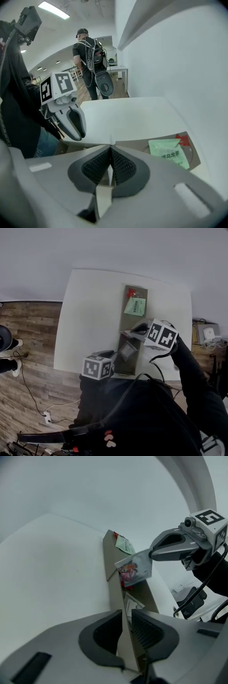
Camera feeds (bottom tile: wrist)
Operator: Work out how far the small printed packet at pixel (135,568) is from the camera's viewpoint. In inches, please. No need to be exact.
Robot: roughly 7in
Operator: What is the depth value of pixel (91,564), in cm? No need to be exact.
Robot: roughly 23cm
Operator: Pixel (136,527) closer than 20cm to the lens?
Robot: no
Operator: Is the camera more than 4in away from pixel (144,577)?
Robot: yes
